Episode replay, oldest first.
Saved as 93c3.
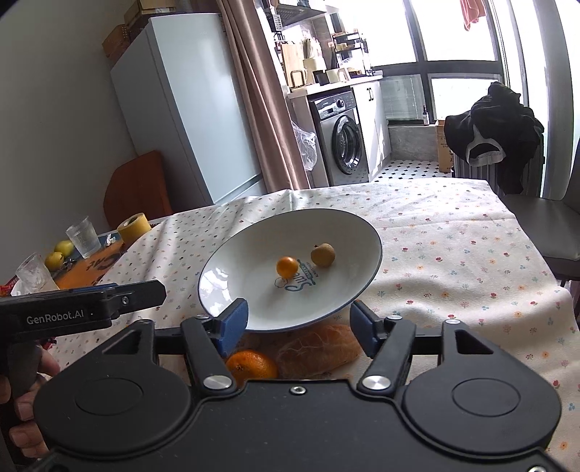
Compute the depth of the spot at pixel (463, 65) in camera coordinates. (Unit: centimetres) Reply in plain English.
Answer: I'd estimate 174.6 centimetres.
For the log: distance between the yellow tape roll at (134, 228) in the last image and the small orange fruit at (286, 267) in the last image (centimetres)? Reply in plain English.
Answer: Just about 43.9 centimetres.
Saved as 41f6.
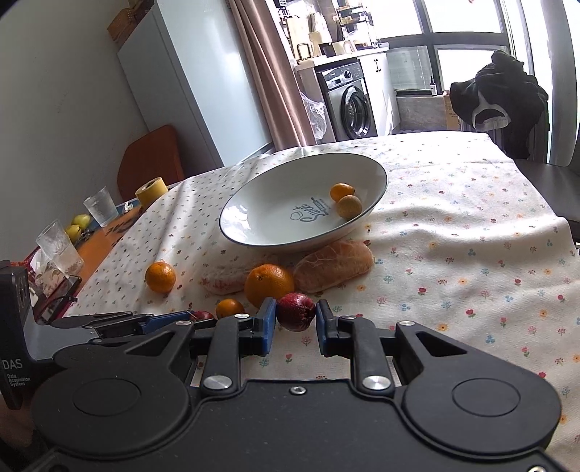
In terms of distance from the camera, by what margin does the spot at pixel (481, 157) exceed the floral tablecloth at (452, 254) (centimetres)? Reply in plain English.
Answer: Around 11.3 centimetres, I think.
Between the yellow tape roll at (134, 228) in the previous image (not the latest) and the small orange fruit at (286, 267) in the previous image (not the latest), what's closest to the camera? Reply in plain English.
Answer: The small orange fruit is the nearer one.
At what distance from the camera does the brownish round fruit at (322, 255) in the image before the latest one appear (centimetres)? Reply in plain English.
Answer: 30.8 centimetres, roughly.
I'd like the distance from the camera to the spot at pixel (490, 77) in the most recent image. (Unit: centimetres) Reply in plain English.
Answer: Approximately 72.3 centimetres.
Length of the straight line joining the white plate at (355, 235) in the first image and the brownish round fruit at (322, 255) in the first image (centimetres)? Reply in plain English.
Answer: Approximately 4.5 centimetres.
